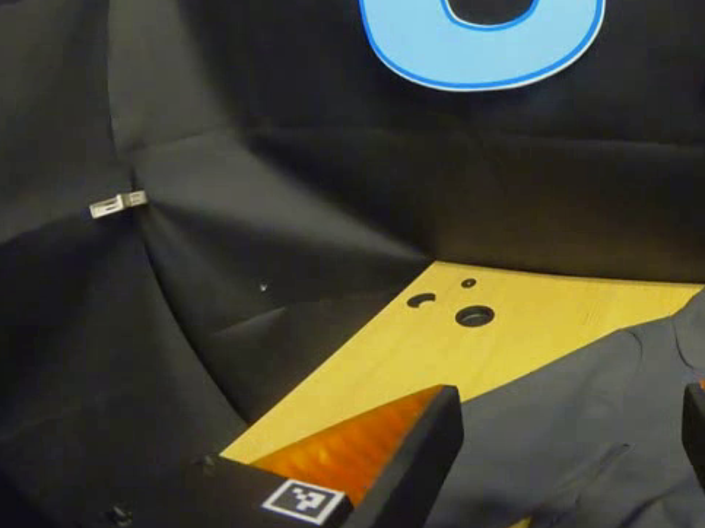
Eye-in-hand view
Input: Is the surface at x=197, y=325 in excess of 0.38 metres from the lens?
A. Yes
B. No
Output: A
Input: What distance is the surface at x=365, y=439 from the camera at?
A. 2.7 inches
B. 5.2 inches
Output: B
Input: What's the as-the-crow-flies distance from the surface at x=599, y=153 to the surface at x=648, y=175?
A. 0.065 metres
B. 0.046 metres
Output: A
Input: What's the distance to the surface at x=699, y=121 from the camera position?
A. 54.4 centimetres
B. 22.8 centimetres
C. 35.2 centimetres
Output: C
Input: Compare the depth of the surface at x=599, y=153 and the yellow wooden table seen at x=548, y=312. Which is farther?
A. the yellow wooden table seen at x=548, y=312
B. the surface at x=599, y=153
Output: A
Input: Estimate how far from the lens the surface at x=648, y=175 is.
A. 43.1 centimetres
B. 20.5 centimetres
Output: A
